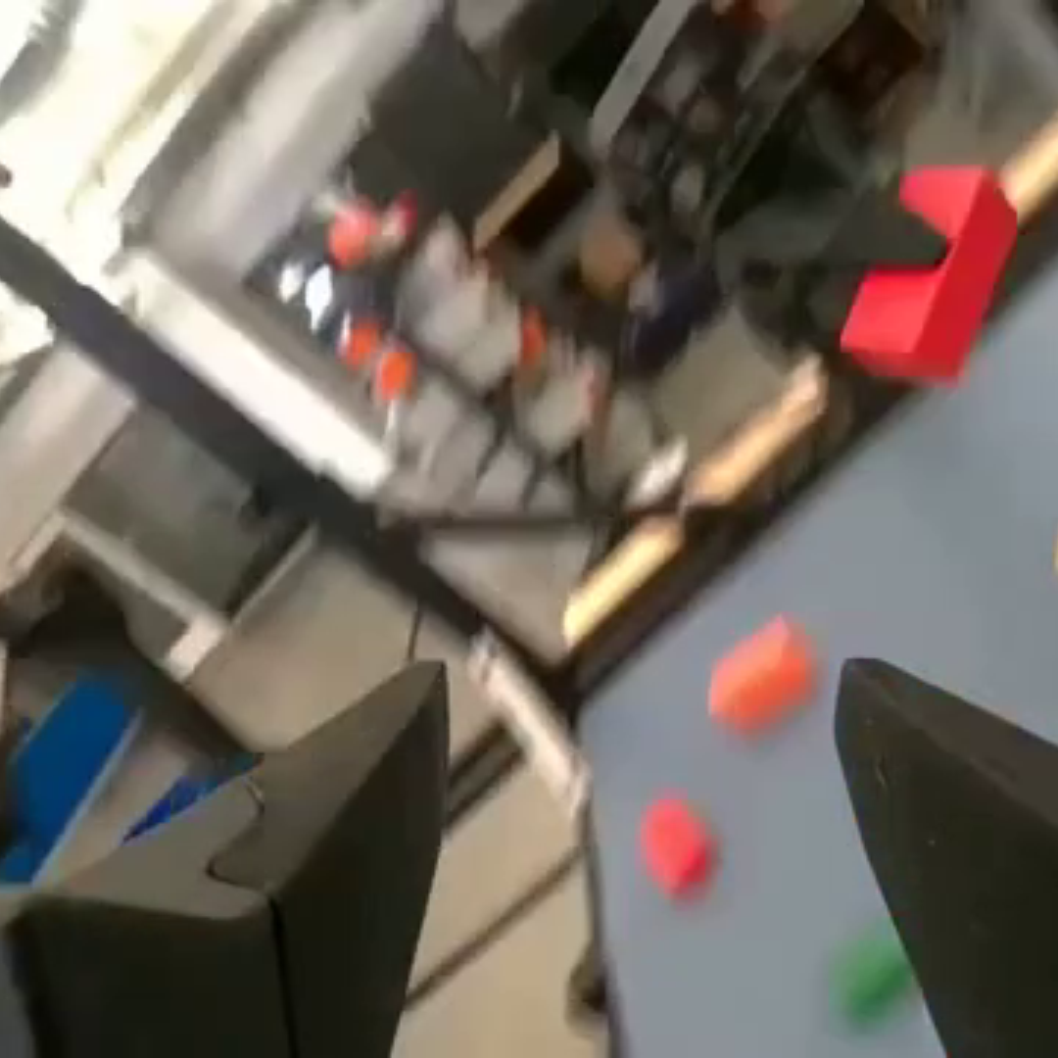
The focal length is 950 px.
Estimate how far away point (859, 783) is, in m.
0.099
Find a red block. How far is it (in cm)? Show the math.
Location: (915, 318)
Opposite edges: (892, 373), (976, 169)
Size in pixels = √((976 - 892)² + (373 - 169)²) = 221 px
Real size ≈ 6.5 cm
Distance = focal length · real size / size in pixels = 950 · 6.5 / 221 = 27.9 cm
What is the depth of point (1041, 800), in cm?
7.0
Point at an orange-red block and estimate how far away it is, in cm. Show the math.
Location: (765, 671)
Opposite edges: (712, 715), (808, 648)
Size in pixels = √((808 - 712)² + (715 - 648)²) = 117 px
Real size ≈ 7.4 cm
Distance = focal length · real size / size in pixels = 950 · 7.4 / 117 = 60.1 cm
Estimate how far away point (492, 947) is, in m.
2.240
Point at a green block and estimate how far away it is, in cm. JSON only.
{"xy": [871, 971], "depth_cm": 40.6}
